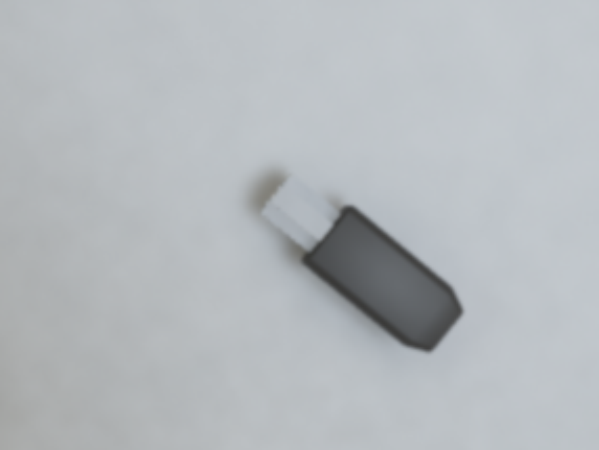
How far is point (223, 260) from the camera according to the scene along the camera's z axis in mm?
255

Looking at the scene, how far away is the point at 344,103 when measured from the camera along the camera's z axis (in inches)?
10.09

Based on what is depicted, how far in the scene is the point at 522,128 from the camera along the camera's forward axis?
26.0 centimetres

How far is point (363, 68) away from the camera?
0.842ft

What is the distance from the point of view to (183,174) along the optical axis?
254 mm

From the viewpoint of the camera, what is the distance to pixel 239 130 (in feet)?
0.835
